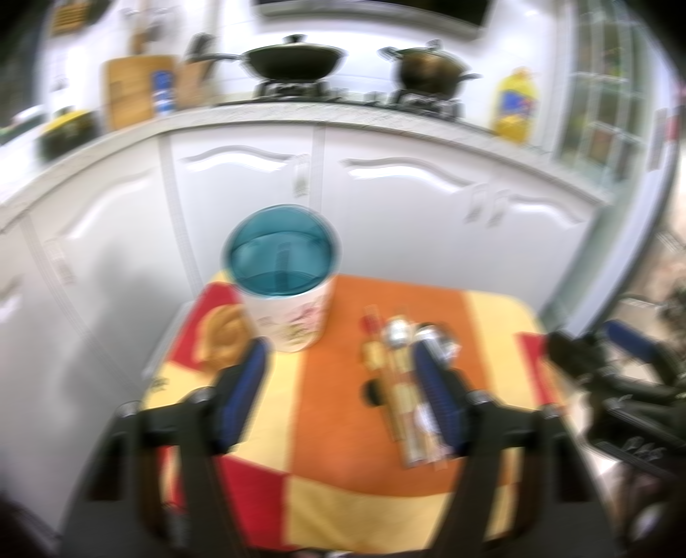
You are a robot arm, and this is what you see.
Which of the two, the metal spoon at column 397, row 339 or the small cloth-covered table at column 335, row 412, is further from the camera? metal spoon
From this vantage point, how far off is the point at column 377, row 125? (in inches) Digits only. 19.5
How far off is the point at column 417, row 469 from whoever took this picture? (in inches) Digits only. 8.6
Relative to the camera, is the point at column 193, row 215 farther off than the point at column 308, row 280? Yes.
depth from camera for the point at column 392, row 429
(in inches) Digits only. 10.0
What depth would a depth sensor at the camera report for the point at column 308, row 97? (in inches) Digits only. 26.9
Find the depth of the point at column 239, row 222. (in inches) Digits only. 28.3
